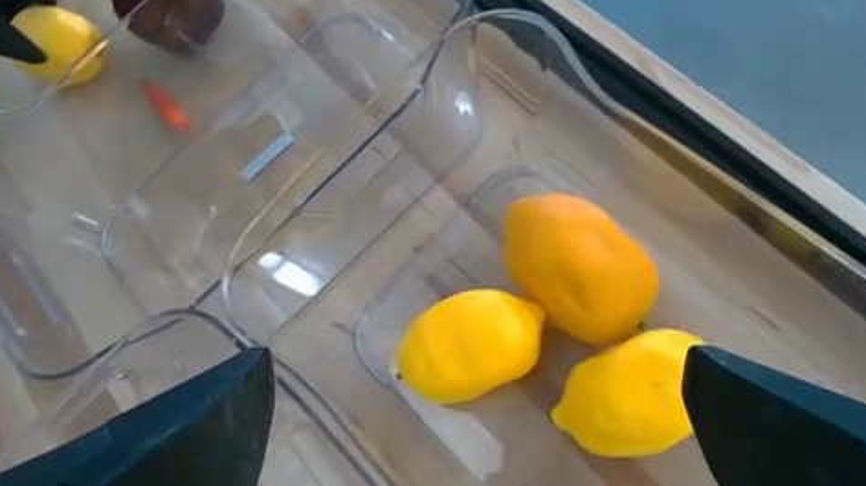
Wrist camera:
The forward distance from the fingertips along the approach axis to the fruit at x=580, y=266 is 147 mm.
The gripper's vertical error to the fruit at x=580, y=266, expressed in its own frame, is 33 mm down.
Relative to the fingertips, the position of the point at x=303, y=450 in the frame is lower.
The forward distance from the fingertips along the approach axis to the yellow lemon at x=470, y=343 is 137 mm.
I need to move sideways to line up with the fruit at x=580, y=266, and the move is 52 mm right.
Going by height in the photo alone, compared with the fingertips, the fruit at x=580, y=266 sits higher.
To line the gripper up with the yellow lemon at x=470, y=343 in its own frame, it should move 4 mm right and 65 mm down.
